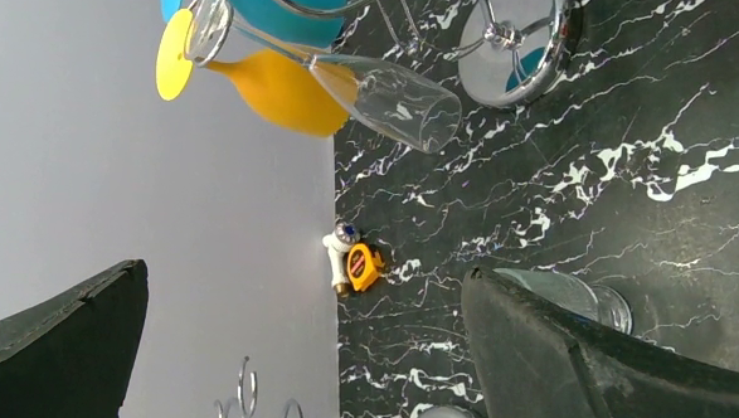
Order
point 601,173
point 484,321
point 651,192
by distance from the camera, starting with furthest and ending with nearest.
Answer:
point 601,173 → point 651,192 → point 484,321

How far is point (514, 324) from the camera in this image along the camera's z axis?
116 millimetres

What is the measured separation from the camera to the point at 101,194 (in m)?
0.68

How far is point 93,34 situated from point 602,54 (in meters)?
0.64

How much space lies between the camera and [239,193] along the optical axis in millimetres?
793

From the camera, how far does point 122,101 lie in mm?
725

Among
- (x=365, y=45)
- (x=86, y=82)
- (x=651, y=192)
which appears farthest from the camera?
(x=365, y=45)

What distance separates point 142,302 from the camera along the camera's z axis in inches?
5.58

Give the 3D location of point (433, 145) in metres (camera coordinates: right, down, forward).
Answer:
(0.051, -0.052, 0.455)

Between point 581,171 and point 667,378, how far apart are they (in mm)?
455

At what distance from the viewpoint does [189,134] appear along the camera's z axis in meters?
0.77

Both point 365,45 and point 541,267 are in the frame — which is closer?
point 541,267

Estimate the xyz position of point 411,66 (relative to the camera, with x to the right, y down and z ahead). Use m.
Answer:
(0.054, -0.194, 0.748)

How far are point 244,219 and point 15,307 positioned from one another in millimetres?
317

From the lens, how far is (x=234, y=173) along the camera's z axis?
79.7 centimetres

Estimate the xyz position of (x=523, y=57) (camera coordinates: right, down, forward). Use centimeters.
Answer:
(14.8, -14.9, 54.9)

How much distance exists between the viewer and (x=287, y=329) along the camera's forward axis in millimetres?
781

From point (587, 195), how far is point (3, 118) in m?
0.67

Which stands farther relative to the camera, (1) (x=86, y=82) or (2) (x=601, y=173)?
(1) (x=86, y=82)

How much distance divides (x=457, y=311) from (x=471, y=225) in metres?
0.10

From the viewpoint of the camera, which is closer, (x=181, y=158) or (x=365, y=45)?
(x=181, y=158)

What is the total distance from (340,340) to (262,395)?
5.46 inches

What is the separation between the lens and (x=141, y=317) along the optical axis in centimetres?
14.0
